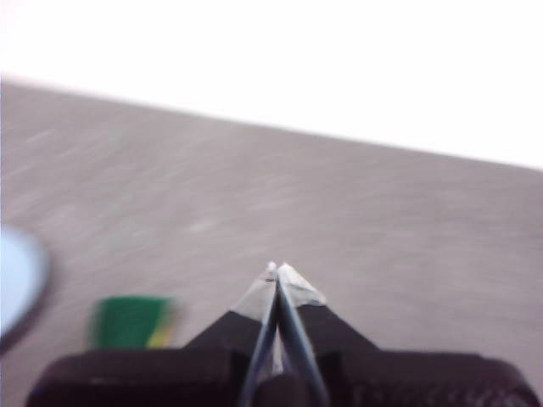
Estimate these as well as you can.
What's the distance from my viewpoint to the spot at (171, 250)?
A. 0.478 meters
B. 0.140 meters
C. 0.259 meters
A
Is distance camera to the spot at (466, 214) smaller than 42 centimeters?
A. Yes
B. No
B
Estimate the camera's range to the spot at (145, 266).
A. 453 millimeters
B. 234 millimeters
A
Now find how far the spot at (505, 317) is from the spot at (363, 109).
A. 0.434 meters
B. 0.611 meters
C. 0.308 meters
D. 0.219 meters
A
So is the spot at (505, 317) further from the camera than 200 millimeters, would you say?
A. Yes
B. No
A
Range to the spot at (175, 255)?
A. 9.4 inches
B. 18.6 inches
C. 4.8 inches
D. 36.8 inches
B
